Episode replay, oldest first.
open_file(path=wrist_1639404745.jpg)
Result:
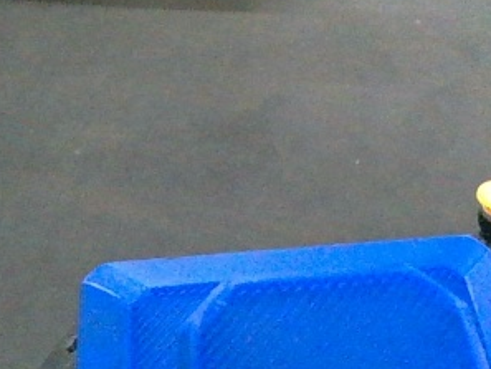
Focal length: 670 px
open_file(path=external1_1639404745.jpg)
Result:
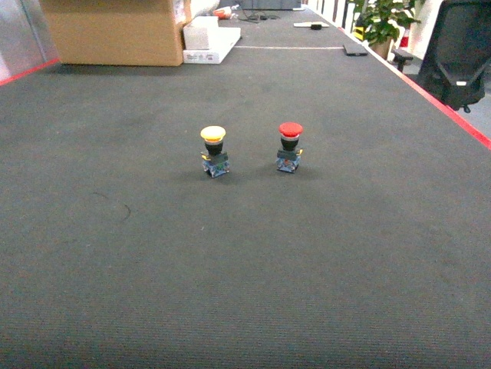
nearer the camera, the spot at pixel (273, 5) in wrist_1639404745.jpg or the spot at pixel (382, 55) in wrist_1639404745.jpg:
The spot at pixel (382, 55) in wrist_1639404745.jpg.
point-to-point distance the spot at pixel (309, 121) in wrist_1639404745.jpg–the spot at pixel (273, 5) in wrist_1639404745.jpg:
15 inches.
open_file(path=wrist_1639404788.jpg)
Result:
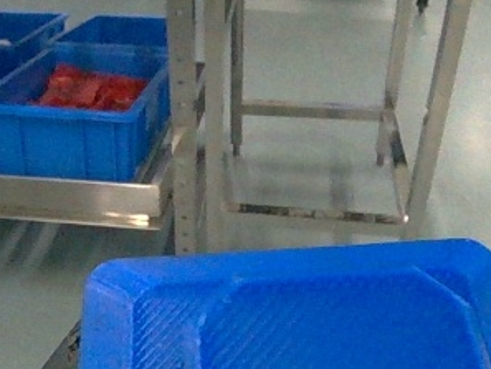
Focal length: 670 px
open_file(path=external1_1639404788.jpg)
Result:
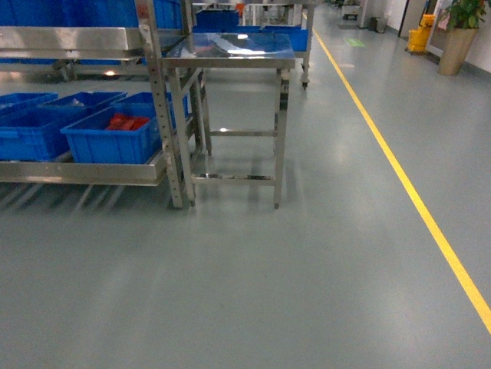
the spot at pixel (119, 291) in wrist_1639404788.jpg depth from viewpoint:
3 inches.
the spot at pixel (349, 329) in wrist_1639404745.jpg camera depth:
3 inches.
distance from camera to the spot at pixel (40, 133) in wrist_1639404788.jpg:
53 inches.
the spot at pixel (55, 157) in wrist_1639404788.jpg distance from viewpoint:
54 inches.
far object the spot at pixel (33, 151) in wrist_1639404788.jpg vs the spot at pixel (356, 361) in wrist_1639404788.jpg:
The spot at pixel (33, 151) in wrist_1639404788.jpg.
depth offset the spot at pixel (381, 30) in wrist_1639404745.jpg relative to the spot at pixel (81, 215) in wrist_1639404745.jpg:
16 inches.
